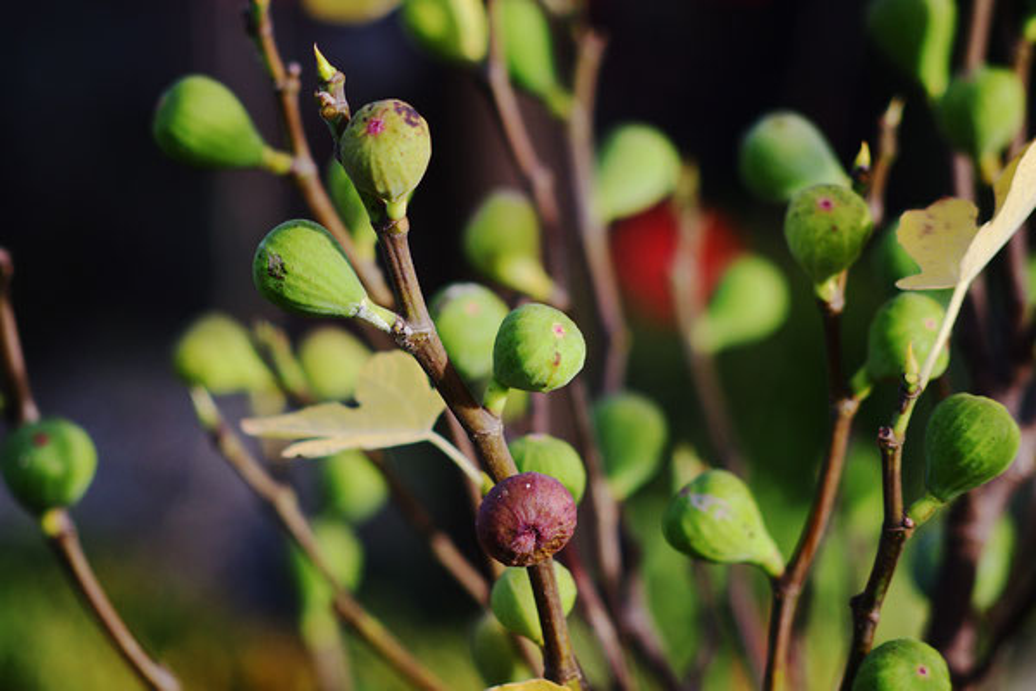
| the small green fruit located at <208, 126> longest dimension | 4.8 cm |
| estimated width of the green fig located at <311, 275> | 2.5 cm |
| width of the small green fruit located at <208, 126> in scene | 3.3 cm |
